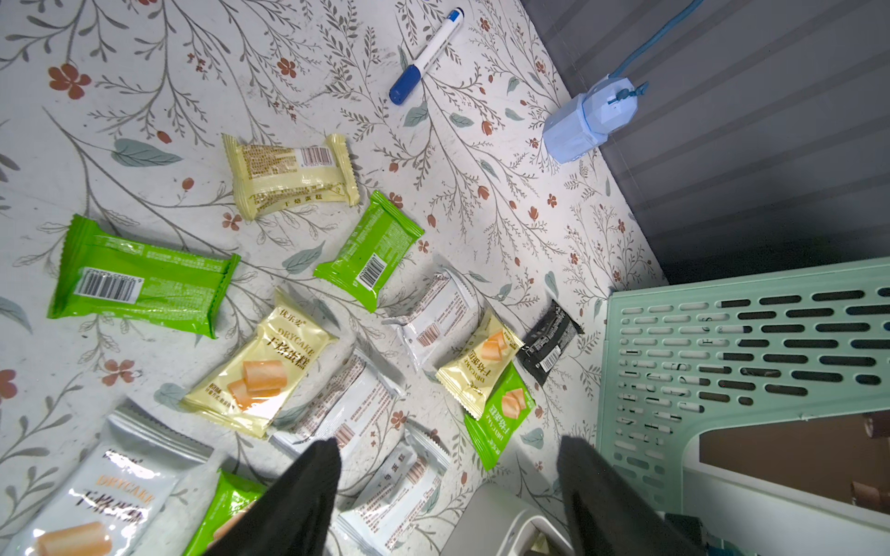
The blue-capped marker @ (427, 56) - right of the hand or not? No.
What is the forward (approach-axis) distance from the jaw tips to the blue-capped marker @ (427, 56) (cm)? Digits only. 30.7
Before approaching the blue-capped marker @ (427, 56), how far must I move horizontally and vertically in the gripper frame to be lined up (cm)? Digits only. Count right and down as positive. [-1.6, -13.2]
